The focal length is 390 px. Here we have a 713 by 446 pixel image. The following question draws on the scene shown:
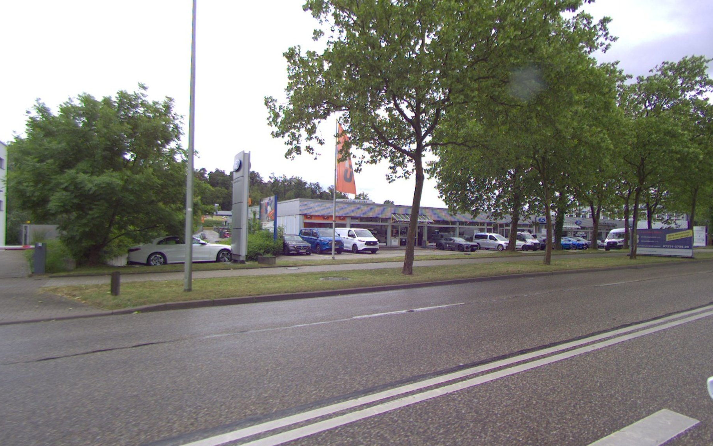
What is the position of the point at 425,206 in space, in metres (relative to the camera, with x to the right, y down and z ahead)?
(7.53, -1.71, 42.21)

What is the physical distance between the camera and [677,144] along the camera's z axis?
20579mm

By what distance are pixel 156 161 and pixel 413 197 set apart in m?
10.4

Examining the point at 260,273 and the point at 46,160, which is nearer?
the point at 260,273

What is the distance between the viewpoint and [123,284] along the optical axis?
1012 centimetres

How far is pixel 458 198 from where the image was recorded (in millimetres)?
29218

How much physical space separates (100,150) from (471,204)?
89.6 ft

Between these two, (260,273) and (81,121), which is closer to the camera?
(260,273)

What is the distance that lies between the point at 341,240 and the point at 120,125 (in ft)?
60.2

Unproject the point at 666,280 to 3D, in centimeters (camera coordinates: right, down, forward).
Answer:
(1003, 178, 1259)

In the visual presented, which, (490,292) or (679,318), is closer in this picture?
(679,318)

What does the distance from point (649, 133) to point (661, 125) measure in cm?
59

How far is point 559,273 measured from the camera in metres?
15.8

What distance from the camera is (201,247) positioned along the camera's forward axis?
18.1 metres

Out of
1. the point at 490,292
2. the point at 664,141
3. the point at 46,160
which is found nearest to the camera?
the point at 490,292

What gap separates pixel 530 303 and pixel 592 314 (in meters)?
1.49

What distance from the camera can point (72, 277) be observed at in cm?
1163

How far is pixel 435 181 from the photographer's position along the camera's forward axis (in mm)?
27368

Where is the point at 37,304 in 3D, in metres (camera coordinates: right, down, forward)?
(-6.73, 1.64, 8.04)

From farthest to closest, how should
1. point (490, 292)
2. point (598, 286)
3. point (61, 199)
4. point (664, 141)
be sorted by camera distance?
point (664, 141) → point (61, 199) → point (598, 286) → point (490, 292)

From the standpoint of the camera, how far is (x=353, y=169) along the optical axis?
1670 centimetres

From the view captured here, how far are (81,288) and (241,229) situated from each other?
742 cm

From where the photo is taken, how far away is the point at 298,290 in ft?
33.7
